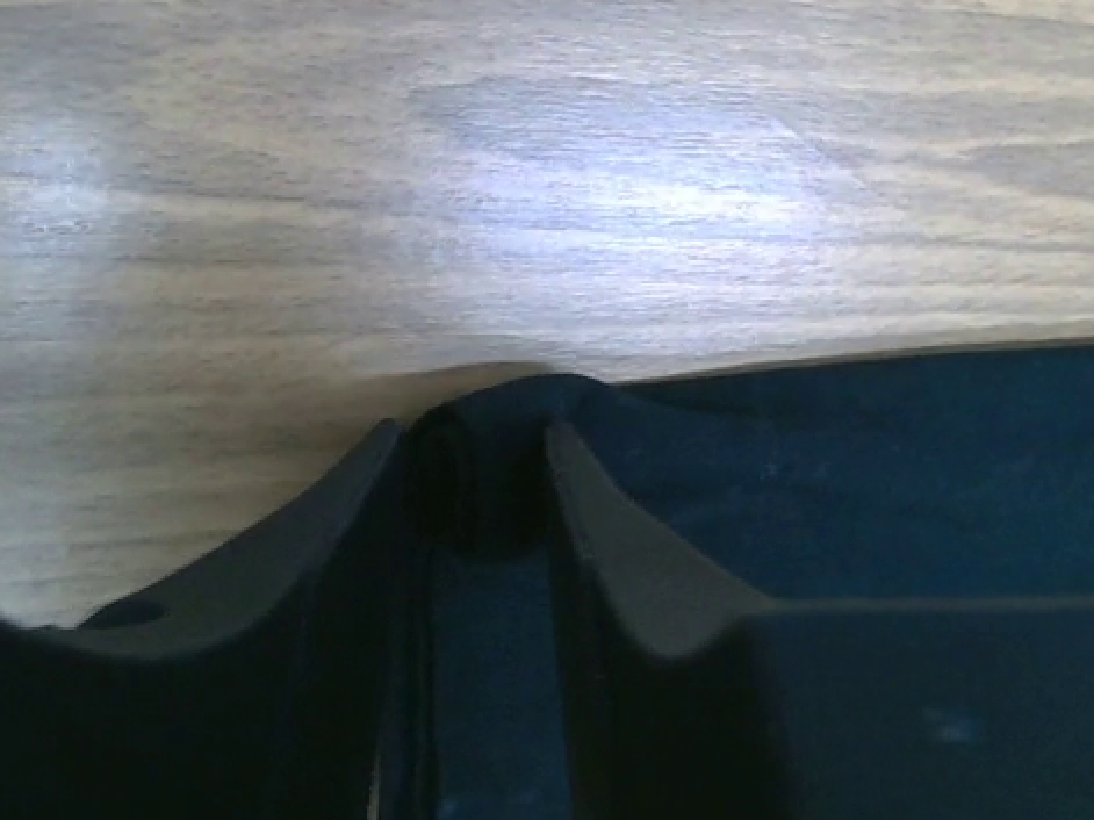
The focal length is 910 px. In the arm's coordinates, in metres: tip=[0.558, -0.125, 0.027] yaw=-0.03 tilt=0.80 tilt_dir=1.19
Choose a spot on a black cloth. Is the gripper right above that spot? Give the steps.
Black cloth: pixel (1051, 468)
Where the gripper would land: (469, 425)
Offset right in the picture ≈ 0.136 m
Offset up in the picture ≈ -0.024 m
Picture right, in the arm's axes = (cos(yaw), sin(yaw)) = (cos(-0.03), sin(-0.03)) = (1.000, -0.030)
Picture up, in the arm's axes = (-sin(yaw), cos(yaw)) = (0.030, 1.000)
Move = offset right × picture right + offset up × picture up = 0.136 × (1.000, -0.030) + (-0.024) × (0.030, 1.000) = (0.135, -0.028) m
Goal = tip + move = (0.558, -0.125) + (0.135, -0.028) = (0.693, -0.153) m
Distance to move = √(0.135² + (-0.028)²) = 0.138 m
Lined up (within 0.02 m)? 0.138 ≥ 0.02, so no
